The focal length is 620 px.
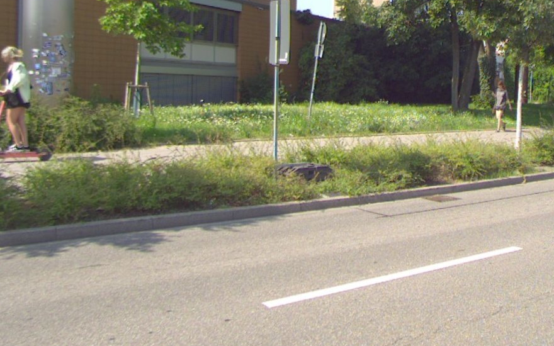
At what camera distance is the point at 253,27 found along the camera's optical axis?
95.6 feet

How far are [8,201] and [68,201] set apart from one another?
1.51m

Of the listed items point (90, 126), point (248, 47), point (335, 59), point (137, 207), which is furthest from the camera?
point (335, 59)

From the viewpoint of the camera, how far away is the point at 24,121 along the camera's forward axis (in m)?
11.6

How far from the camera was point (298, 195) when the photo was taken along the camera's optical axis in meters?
8.62

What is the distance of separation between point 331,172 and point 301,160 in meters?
0.50

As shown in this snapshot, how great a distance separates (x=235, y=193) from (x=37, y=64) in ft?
21.6

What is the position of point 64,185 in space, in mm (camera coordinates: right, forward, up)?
(-2347, 7482, -113)

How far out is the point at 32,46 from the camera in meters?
13.0

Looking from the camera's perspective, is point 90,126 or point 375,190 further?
point 90,126

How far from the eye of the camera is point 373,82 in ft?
108

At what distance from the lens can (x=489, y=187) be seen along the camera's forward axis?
33.5 ft

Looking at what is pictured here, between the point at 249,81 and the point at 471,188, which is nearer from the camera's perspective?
the point at 471,188

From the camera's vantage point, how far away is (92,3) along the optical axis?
2207 cm

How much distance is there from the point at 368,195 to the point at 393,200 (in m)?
0.38

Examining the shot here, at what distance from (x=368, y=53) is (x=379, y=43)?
39.6 inches

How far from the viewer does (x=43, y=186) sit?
7985 millimetres

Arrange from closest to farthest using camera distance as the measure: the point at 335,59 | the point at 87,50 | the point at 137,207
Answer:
the point at 137,207
the point at 87,50
the point at 335,59

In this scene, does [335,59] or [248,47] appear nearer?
[248,47]

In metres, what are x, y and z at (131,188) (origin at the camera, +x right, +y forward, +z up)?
(-1.65, 7.64, -0.15)

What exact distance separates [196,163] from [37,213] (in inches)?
101

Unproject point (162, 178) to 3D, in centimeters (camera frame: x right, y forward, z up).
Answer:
(-136, 797, -6)

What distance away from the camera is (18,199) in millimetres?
7091
